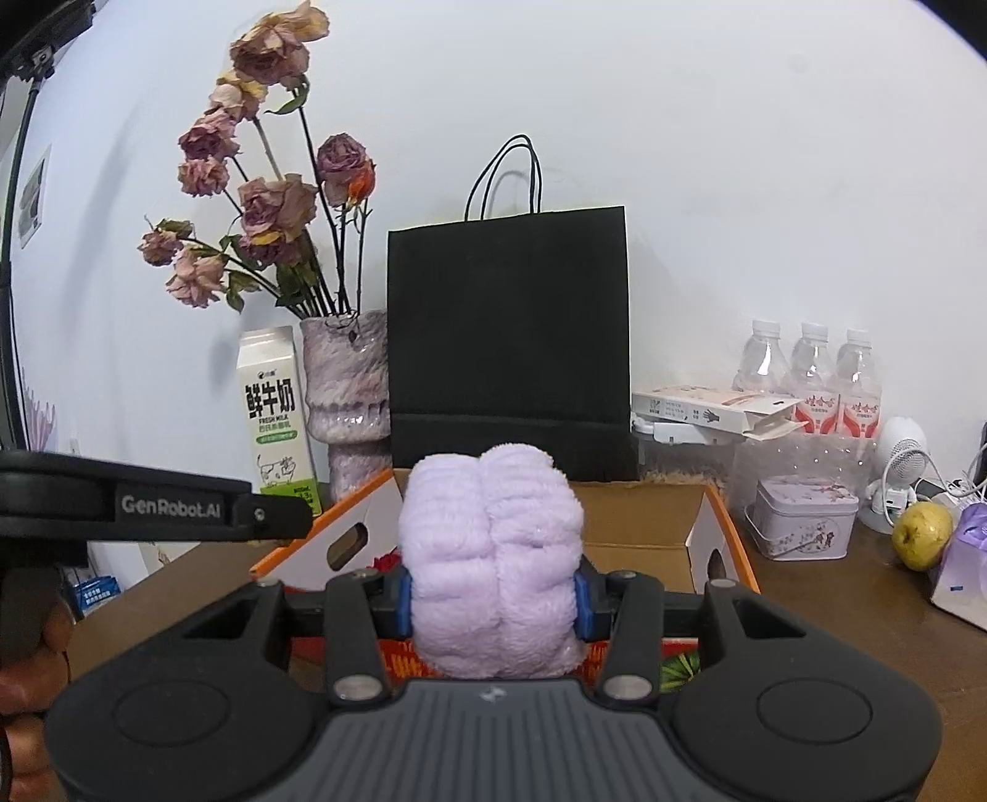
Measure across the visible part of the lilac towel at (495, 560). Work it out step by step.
Real size ≈ 4.4 cm
Edges: (404, 563), (579, 559)
Size in the image = √((579 − 404)² + (563 − 559)²) = 175 px
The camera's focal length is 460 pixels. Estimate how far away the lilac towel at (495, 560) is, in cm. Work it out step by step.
Distance from the camera = focal length × real size / size in the image = 460 × 4.4 / 175 = 11.6 cm
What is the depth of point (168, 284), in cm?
38.6
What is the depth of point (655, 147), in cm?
42.4
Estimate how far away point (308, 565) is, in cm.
33.1
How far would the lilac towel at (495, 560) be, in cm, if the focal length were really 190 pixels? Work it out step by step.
Distance from the camera = focal length × real size / size in the image = 190 × 4.4 / 175 = 4.8 cm
